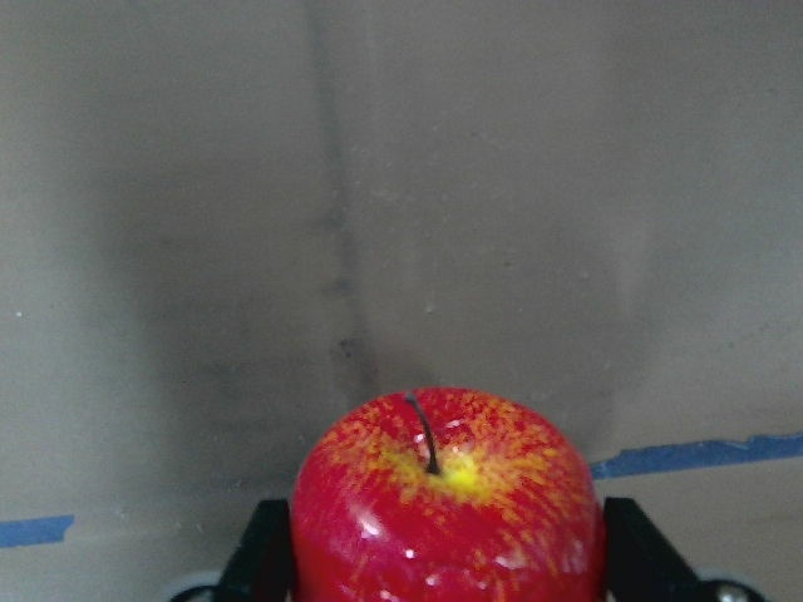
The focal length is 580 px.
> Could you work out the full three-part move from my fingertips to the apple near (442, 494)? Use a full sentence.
The hand-frame displacement from the fingertips to the apple near (442, 494) is 0.4 centimeters left, 2.0 centimeters up and 3.3 centimeters back.
